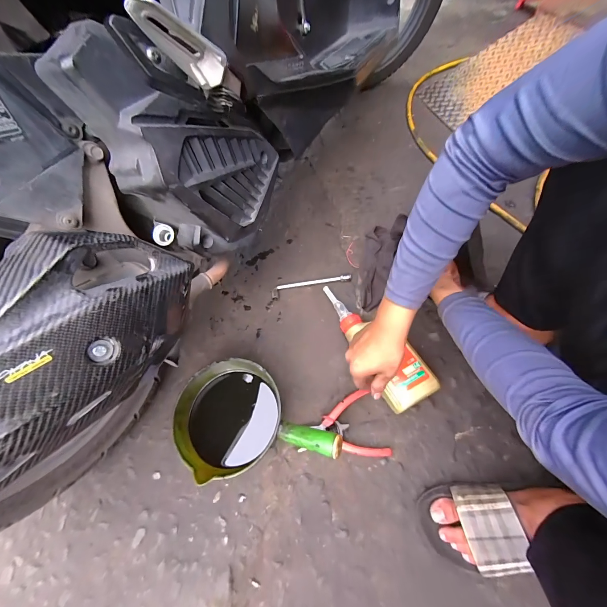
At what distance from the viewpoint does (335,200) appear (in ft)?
2.64

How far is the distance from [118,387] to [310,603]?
17.30 inches

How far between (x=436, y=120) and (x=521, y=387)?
1.00m

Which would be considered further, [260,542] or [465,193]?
[260,542]

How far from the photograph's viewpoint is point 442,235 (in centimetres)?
33.6

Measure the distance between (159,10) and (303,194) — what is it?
0.61 metres

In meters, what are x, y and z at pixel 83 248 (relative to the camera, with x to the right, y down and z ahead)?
(-0.191, -0.047, 0.245)

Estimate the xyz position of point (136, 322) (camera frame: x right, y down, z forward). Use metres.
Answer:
(-0.157, 0.018, 0.265)

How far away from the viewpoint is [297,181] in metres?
0.83

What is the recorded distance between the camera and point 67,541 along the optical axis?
0.47 meters

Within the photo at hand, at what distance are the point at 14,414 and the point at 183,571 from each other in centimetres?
41.3

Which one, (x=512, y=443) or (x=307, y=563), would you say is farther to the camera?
(x=512, y=443)

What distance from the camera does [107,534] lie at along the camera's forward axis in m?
0.46

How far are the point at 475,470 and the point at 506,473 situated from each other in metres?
0.05

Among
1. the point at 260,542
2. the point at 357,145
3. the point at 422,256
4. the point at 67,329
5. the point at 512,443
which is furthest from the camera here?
the point at 357,145

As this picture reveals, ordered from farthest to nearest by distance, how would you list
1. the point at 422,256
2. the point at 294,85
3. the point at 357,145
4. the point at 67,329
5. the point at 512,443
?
the point at 357,145, the point at 512,443, the point at 294,85, the point at 422,256, the point at 67,329

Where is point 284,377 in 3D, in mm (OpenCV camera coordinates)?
(-40, 151, 576)

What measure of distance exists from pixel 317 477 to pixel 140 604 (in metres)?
0.31

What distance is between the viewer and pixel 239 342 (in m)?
0.62

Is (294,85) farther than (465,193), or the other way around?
(294,85)

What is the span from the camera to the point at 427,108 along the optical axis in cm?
99.4

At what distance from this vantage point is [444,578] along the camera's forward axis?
0.43 meters

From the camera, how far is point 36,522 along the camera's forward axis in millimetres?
478
